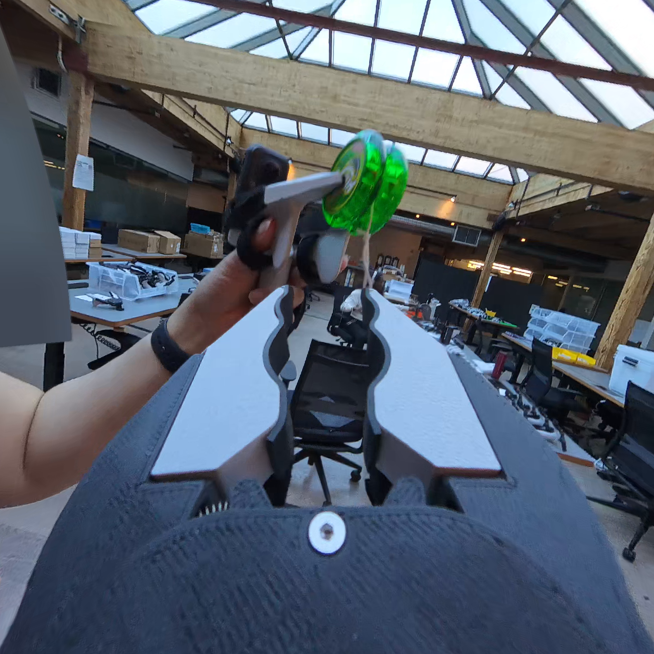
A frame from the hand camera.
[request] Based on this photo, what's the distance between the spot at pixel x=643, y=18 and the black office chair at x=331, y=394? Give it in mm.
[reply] Approx. 5562 mm
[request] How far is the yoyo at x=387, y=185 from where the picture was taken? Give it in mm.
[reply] Approx. 170 mm
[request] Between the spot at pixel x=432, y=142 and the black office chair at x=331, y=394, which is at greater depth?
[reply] The spot at pixel x=432, y=142
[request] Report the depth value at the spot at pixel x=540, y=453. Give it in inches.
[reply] Approx. 2.6 in
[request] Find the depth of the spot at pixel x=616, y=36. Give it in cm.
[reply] Approx. 372.6 cm
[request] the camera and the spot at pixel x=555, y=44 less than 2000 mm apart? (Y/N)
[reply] N
